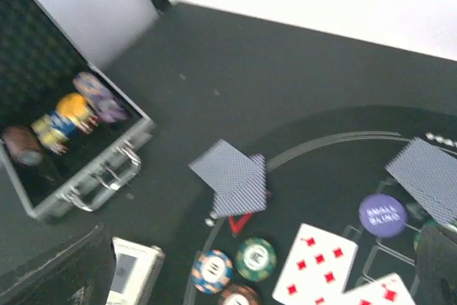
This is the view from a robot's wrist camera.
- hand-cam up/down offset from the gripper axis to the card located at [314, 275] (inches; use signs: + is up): -8
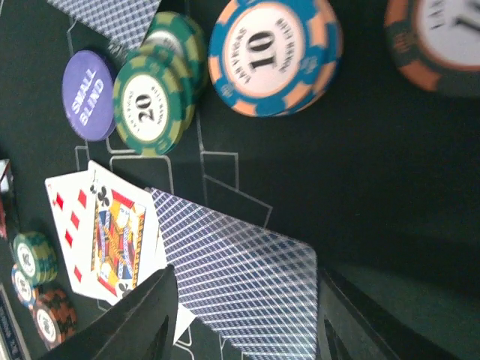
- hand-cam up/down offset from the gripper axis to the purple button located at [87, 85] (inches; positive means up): 2
